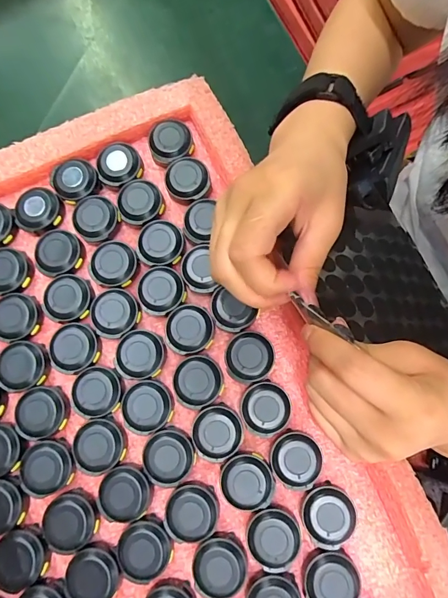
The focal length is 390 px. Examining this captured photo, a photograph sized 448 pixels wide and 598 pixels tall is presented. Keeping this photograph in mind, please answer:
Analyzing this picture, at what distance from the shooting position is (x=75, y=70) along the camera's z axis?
37.1 cm

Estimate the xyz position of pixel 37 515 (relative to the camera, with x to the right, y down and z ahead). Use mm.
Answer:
(-108, 125, 226)

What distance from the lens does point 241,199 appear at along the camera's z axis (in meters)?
0.19

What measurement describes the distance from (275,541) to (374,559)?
5.8 centimetres

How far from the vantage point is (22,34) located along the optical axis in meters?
0.39

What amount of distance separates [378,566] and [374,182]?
0.742ft

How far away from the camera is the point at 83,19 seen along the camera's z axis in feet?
1.25

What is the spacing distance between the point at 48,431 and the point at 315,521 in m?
0.16

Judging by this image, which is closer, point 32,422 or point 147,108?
point 32,422

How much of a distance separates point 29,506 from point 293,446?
0.516 feet

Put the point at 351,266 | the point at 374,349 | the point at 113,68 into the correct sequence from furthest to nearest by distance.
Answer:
the point at 113,68
the point at 351,266
the point at 374,349

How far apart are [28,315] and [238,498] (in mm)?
164

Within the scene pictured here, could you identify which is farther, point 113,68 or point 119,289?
point 113,68

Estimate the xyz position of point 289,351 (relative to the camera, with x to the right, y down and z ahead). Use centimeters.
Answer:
(4.0, 3.2, 24.1)

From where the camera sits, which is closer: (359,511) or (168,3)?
(359,511)

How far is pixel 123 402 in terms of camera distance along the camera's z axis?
233 millimetres

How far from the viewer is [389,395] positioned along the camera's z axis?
0.17m

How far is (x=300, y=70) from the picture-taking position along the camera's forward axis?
1.190ft

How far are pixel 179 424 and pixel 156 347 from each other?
4.8 cm

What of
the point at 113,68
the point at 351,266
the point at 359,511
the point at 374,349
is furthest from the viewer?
the point at 113,68

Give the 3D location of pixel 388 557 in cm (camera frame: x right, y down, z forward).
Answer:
(9.0, 14.2, 21.5)

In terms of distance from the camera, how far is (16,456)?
23.0 centimetres

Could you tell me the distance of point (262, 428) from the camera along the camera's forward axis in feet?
0.73
